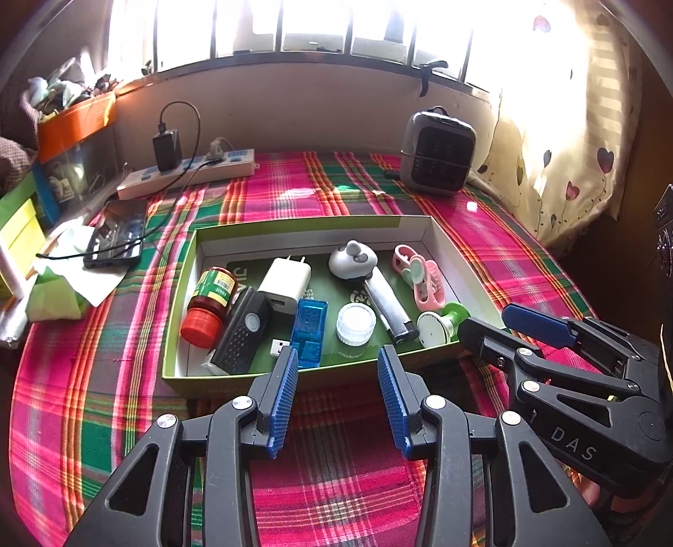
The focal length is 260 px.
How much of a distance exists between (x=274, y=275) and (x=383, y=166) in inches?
14.41

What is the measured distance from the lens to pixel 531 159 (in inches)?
16.48

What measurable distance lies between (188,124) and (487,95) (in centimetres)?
70.2

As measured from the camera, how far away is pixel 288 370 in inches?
3.97

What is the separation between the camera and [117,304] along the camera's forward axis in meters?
0.182

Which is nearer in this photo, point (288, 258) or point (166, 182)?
point (288, 258)

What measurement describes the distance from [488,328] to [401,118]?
1.734 feet

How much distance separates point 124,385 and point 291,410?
0.132 meters

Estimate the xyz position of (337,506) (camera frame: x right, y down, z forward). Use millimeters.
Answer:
(1, 127, 109)

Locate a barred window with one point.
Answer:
(319, 30)

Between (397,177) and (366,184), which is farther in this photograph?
(397,177)

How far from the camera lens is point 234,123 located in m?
0.428

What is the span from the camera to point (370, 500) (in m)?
0.112

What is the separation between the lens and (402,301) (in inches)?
8.63

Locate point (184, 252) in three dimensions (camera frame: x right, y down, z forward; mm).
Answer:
(-156, -34, 233)

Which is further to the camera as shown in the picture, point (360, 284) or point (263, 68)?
point (263, 68)

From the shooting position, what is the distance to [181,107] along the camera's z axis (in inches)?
14.65

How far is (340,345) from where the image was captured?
185 millimetres
